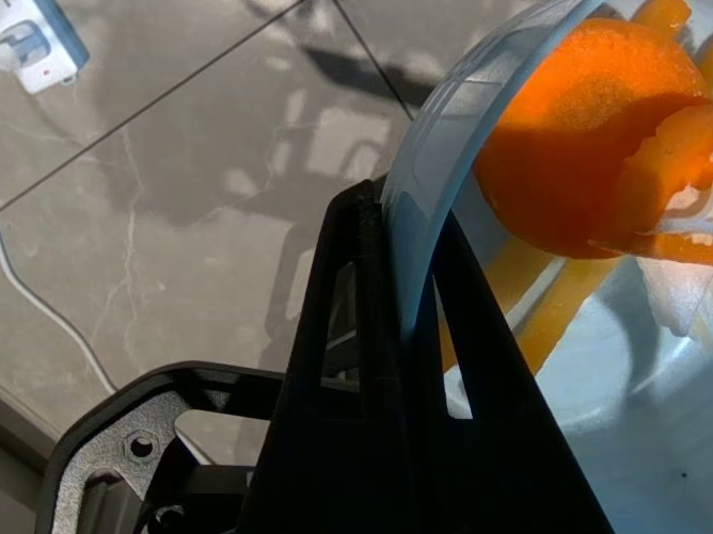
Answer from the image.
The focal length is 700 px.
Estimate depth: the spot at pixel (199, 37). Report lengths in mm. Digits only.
608
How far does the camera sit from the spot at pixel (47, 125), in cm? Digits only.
65.3
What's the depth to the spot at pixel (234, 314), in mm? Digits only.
793
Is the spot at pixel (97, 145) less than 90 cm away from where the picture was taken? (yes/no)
yes
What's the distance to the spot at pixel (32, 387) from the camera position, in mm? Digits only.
857
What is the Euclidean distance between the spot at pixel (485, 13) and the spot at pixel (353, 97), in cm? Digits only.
13.8
